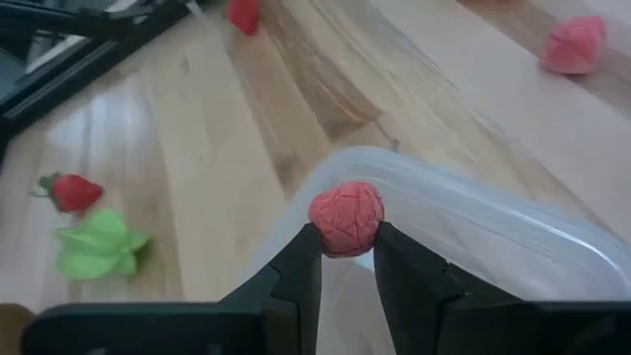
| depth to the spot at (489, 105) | 187 mm |
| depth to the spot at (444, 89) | 204 mm |
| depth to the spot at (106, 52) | 387 mm |
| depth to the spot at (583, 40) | 164 mm |
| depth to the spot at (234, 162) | 245 mm |
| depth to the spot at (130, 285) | 228 mm |
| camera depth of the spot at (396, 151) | 196 mm |
